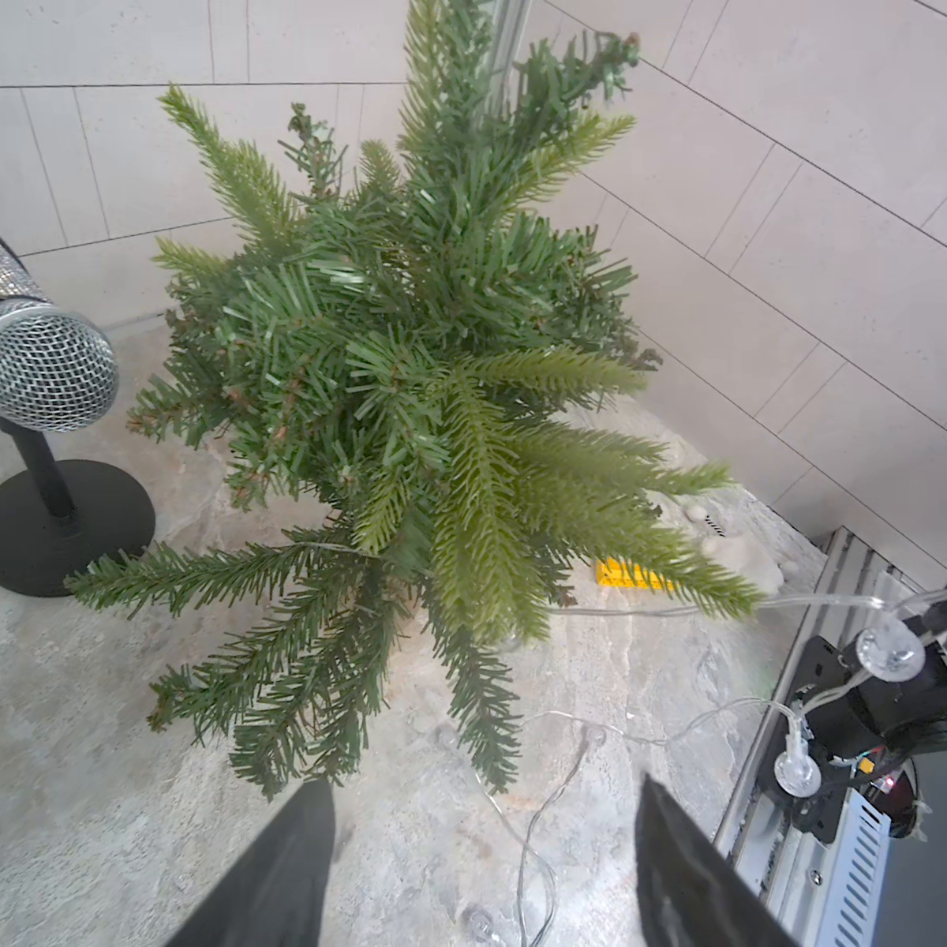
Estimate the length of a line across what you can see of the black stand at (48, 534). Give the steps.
Real size ~ 10.7 cm
Endpoints: (25, 594), (78, 460)
Apparent size = sqrt((78 - 25)**2 + (594 - 460)**2) = 144 px
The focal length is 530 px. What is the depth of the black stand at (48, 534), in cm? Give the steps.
Distance = focal length * real size / apparent size = 530 * 10.7 / 144 = 39.4 cm
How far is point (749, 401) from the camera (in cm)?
72.6
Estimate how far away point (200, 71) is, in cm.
48.6
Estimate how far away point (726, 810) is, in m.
0.439
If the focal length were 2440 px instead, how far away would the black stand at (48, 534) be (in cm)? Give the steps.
Distance = focal length * real size / apparent size = 2440 * 10.7 / 144 = 181.3 cm
